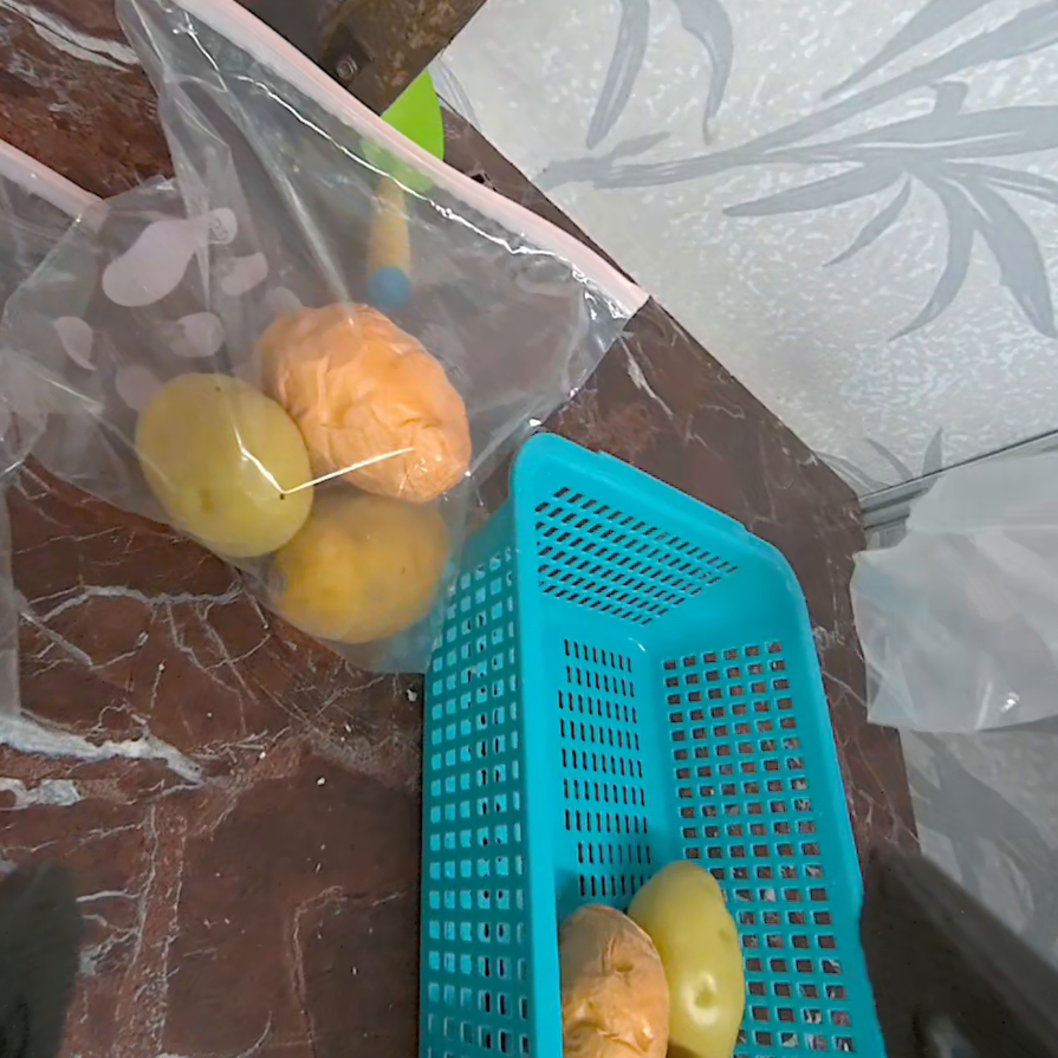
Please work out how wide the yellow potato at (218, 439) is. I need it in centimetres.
5.5 centimetres
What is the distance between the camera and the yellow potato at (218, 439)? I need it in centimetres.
28.1 centimetres
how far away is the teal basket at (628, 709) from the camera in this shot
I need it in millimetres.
508 millimetres
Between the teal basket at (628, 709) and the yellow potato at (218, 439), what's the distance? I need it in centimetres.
33.6 centimetres
